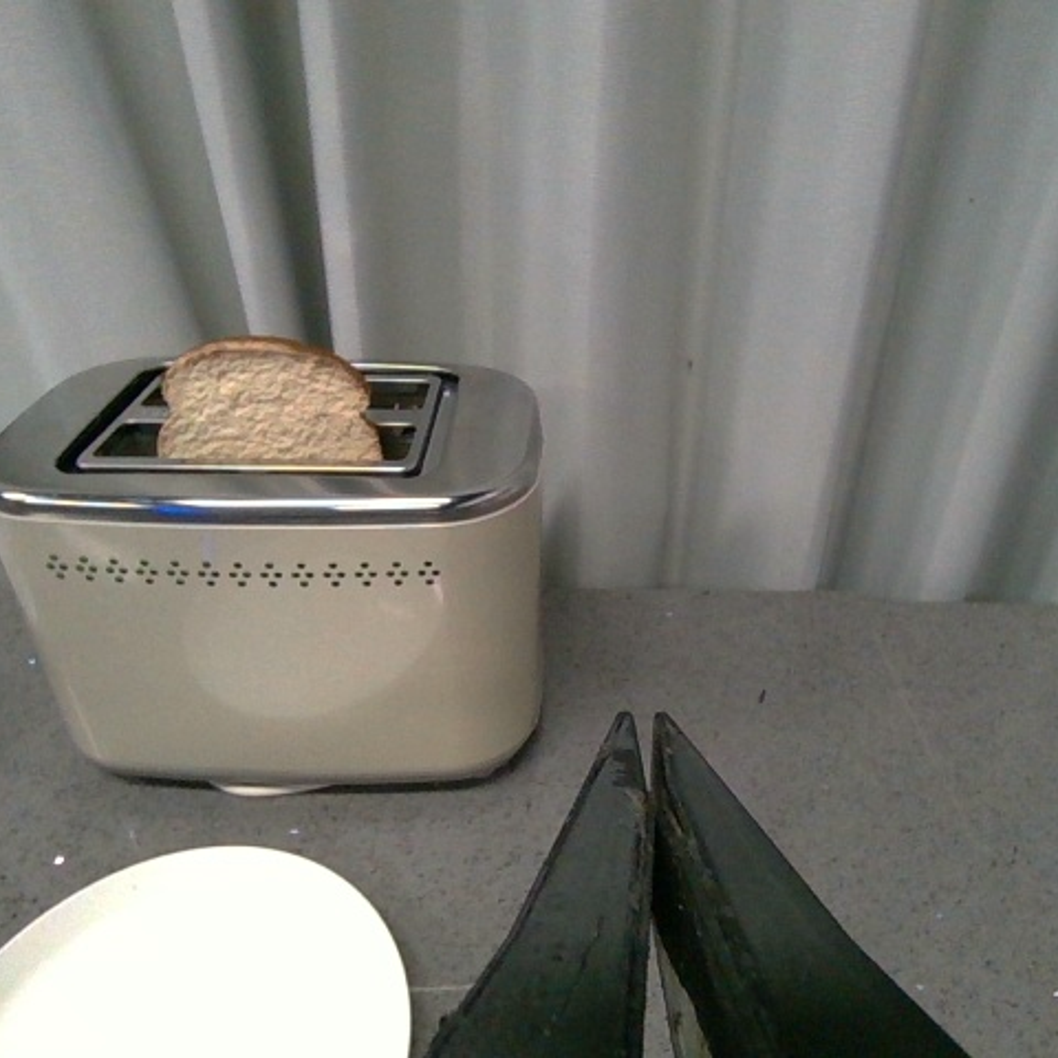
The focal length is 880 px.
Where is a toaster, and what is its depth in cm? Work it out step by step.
Pixel: (250, 629)
Opposite edges: (9, 577), (538, 577)
Size in the image = 538 - 9 = 529 px
Real size: about 23.6 cm
Depth = focal length * real size / size in the image = 880 * 23.6 / 529 = 39.3 cm
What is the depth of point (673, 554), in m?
0.664
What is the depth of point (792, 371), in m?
0.551
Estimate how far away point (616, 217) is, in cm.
50.3
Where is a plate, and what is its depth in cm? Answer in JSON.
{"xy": [230, 948], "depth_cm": 38.3}
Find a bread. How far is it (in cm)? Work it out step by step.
Pixel: (254, 397)
Opposite edges: (165, 397), (368, 402)
Size in the image = sqrt((368 - 165)^2 + (402 - 397)^2) = 203 px
Real size: about 9.1 cm
Depth = focal length * real size / size in the image = 880 * 9.1 / 203 = 39.4 cm
